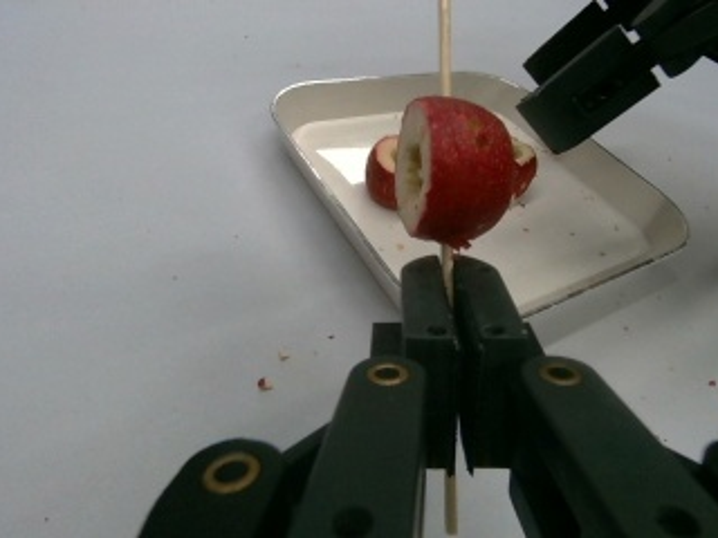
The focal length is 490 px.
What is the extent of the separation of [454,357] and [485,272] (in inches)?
0.94

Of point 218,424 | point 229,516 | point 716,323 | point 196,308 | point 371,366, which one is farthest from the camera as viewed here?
point 716,323

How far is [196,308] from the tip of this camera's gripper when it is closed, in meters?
0.080

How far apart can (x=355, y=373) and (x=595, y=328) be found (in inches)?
5.40

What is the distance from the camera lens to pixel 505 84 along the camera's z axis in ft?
0.886

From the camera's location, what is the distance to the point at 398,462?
2.09 inches

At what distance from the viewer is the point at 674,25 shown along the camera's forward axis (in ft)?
0.433

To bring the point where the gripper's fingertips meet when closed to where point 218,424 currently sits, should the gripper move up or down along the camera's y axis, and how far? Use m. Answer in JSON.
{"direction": "down", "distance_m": 0.033}

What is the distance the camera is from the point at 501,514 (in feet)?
0.404

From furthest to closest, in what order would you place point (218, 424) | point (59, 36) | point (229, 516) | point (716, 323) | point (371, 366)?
point (59, 36)
point (716, 323)
point (218, 424)
point (371, 366)
point (229, 516)

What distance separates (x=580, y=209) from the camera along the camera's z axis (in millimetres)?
222

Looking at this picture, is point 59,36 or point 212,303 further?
point 59,36

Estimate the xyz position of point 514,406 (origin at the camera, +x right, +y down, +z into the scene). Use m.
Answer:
(0.023, 0.020, 0.070)

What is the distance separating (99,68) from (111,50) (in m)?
0.020

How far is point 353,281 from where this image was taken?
172mm

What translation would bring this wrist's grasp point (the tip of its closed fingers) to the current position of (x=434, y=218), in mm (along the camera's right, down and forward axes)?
(-5, -17, -25)

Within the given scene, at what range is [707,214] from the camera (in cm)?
24.6

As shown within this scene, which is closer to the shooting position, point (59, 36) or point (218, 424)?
point (218, 424)

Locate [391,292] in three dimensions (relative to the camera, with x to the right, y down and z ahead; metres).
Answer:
(0.011, 0.008, 0.160)

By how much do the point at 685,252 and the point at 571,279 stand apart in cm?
7.8

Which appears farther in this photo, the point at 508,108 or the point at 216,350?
the point at 508,108

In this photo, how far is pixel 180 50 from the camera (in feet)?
0.879

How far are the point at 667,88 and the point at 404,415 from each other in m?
0.422

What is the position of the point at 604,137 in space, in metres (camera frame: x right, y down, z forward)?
(0.151, -0.081, 0.287)

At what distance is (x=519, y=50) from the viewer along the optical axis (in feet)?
1.202

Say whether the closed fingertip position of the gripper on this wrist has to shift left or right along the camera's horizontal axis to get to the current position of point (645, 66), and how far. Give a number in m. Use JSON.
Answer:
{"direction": "right", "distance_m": 0.070}

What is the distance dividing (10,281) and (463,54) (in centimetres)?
30.1
